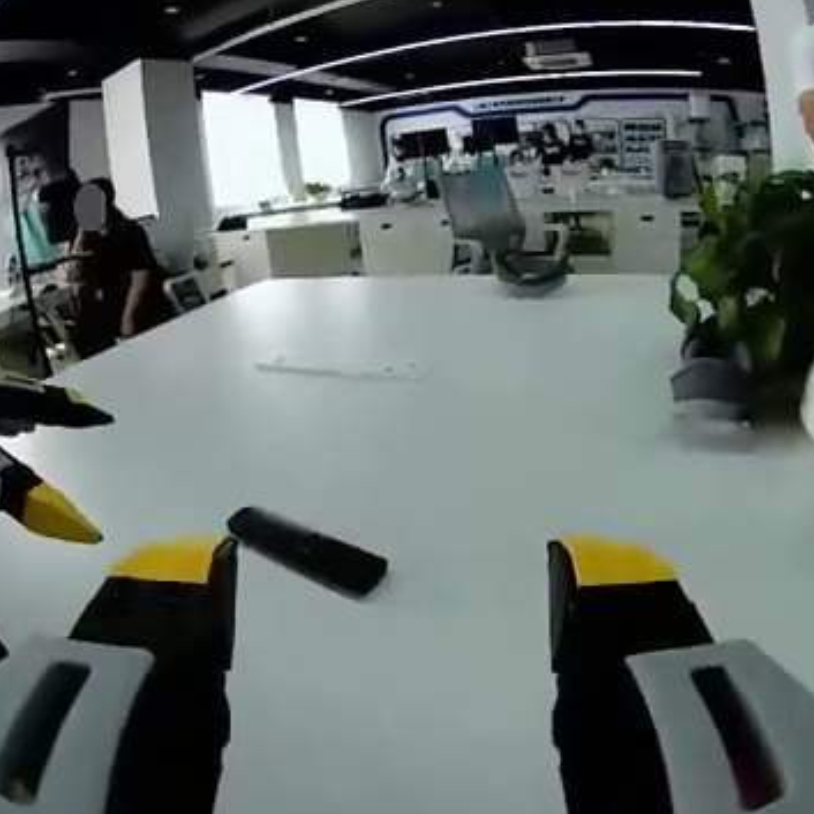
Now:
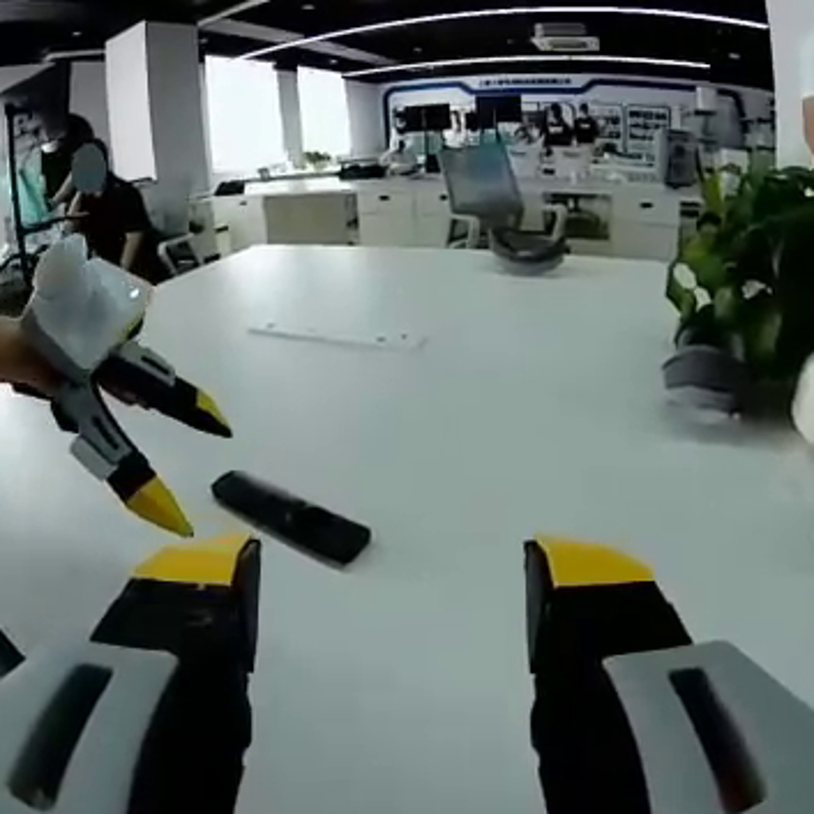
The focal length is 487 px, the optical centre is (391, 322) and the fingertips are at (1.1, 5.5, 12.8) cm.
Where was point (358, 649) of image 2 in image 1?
[376, 675]
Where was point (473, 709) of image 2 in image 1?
[490, 731]
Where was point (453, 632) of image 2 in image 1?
[470, 655]
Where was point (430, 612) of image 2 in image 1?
[446, 636]
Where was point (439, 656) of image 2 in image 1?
[457, 678]
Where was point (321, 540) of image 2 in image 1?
[338, 572]
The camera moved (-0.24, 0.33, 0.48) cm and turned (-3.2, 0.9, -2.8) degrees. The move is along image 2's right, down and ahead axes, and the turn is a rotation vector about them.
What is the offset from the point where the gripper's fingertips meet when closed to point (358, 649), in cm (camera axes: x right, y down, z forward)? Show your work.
Same point in image 1: (376, 675)
Lens distortion: too large to triangulate
Estimated depth ≈ 25.2 cm
Right of the camera ≈ -2.0 cm
Down from the camera ≈ 20.2 cm
From the fingertips = (right, down, depth) - fingertips = (-2.0, 20.2, 25.2) - (1.1, 5.5, 12.8) = (-3.1, 14.7, 12.4) cm
Would the fingertips close on that exact spot? no
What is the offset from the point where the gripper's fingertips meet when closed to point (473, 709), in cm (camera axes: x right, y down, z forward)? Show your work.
Same point in image 1: (490, 731)
Lens distortion: too large to triangulate
Estimated depth ≈ 20.5 cm
Right of the camera ≈ 4.6 cm
Down from the camera ≈ 21.6 cm
From the fingertips = (right, down, depth) - fingertips = (4.6, 21.6, 20.5) - (1.1, 5.5, 12.8) = (3.5, 16.1, 7.7) cm
Would the fingertips close on that exact spot? no
